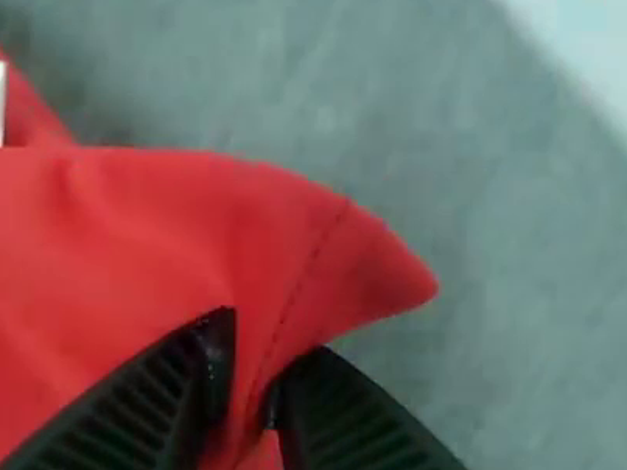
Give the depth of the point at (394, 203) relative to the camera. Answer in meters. 0.268 meters
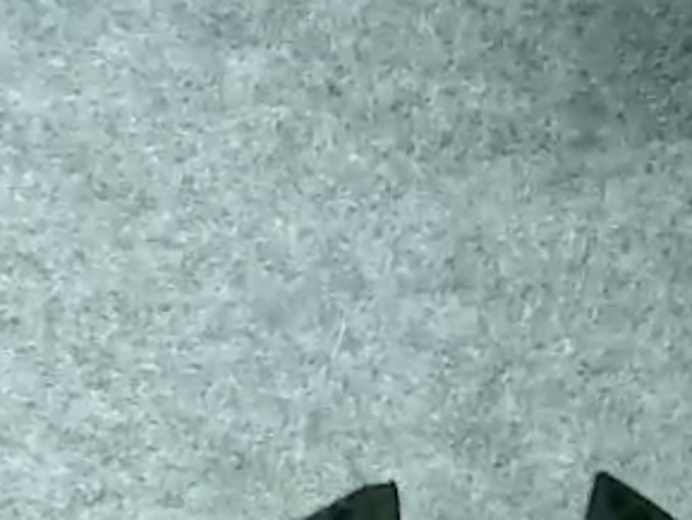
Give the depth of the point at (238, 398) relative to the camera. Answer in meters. 0.214 meters
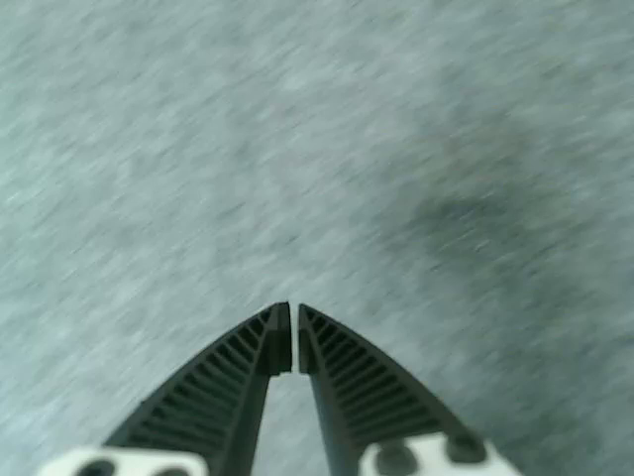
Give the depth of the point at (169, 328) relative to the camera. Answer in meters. 0.275 meters
